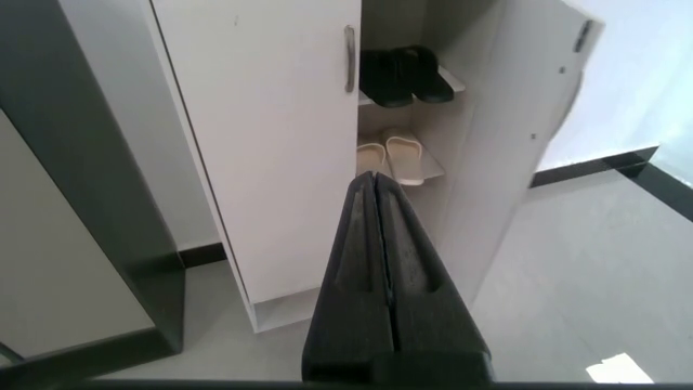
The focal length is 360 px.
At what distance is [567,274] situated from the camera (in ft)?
3.148

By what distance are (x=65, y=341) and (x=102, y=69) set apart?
0.487 m

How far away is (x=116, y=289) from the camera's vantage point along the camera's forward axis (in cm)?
59.2

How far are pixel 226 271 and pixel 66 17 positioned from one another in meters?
0.615

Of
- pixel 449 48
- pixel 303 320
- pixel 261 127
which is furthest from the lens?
pixel 303 320

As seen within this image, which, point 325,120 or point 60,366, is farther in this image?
point 60,366

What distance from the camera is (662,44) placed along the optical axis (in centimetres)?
97.1

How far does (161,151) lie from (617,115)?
52.29 inches

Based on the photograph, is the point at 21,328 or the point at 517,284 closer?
the point at 21,328

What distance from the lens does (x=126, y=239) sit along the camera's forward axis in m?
0.607

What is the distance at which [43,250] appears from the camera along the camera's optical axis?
499 millimetres

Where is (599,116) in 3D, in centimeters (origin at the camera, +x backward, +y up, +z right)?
(-111.7, 26.6, 80.8)

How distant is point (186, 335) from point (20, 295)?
13.47 inches

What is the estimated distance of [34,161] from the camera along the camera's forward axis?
42.1 centimetres

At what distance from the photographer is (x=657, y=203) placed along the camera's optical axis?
1156 millimetres

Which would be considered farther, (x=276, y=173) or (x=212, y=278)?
(x=212, y=278)

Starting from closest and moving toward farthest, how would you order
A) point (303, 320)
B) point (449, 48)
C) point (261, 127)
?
point (261, 127) → point (449, 48) → point (303, 320)

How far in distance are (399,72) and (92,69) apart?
523 mm

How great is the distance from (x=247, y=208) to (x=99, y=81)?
1.150 feet

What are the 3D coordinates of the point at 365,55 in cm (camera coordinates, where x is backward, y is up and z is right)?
(-64.0, 26.1, 3.6)

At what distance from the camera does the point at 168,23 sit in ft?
1.223

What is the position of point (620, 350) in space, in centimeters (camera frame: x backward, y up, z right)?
(-82.0, -35.2, 64.4)

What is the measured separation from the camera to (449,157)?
0.710 meters
